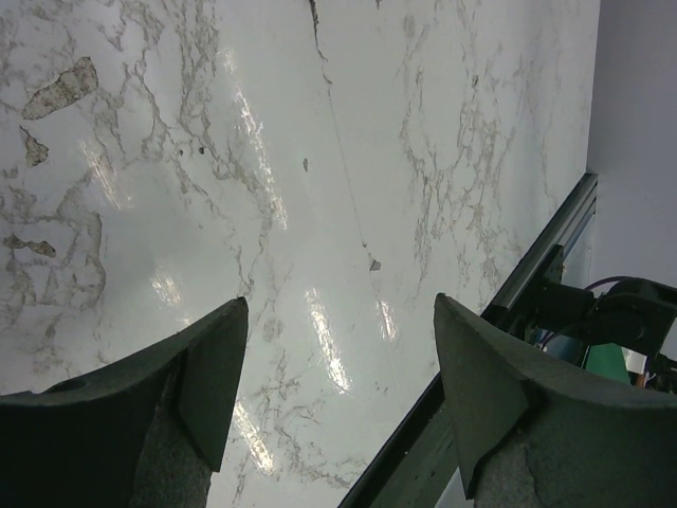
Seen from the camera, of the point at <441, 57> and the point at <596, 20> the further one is the point at <596, 20>.
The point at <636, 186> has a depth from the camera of 674 mm.
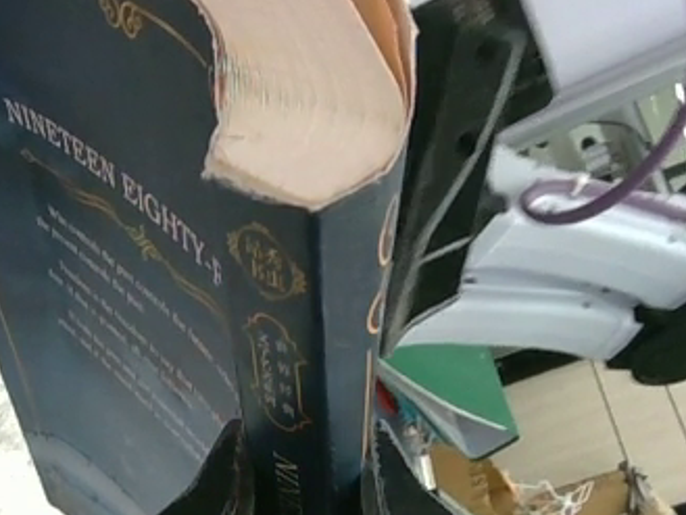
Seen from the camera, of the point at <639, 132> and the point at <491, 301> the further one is the point at <639, 132>.
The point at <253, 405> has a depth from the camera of 104 mm.
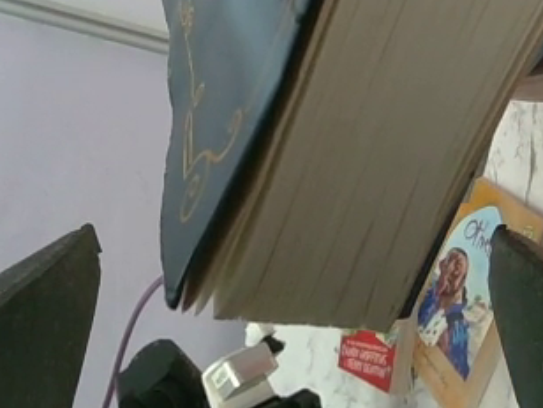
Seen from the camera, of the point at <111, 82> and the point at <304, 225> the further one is the point at <111, 82>.
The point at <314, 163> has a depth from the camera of 84 mm.
